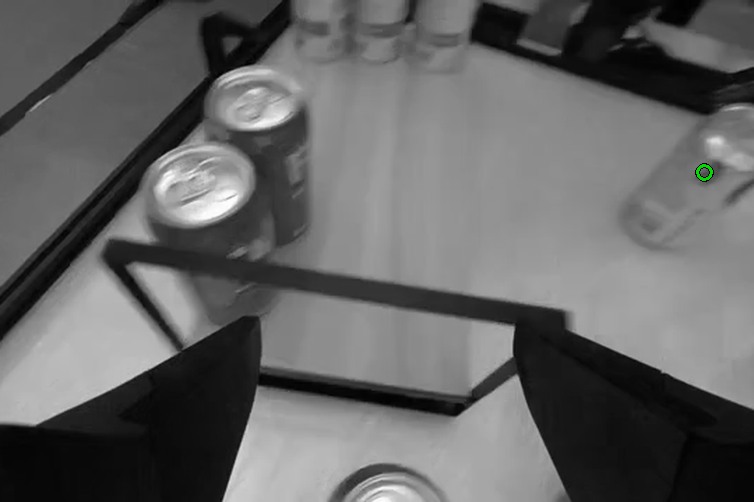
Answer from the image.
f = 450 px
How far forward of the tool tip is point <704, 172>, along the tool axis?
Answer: approximately 25.4 cm
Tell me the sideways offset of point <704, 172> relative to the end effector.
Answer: right: 27.1 cm
